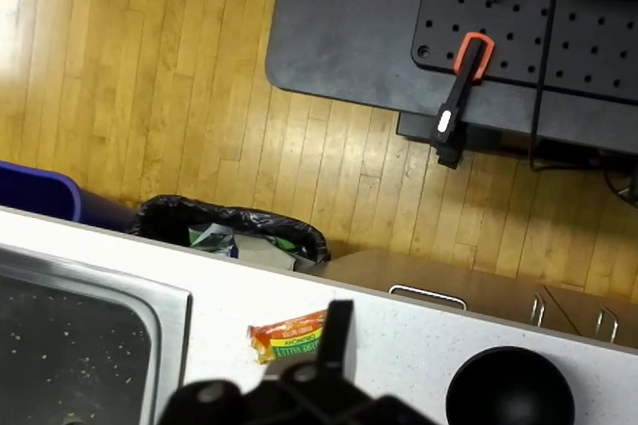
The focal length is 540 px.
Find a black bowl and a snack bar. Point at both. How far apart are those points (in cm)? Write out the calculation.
Black bowl: pixel (507, 390), depth ≈ 57.7 cm
Snack bar: pixel (291, 340), depth ≈ 59.3 cm
Difference in the image plane ≈ 24.1 cm
Depth difference = 59.3 − 57.7 = 1.6 cm
Total distance = √(difference in the image plane² + depth difference²) = √(24.1² + 1.6²) = 24.2 cm
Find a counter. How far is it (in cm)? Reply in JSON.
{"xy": [401, 331], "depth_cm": 59.8}
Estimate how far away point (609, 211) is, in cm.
145.3
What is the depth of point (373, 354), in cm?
60.4
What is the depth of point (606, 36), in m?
0.513
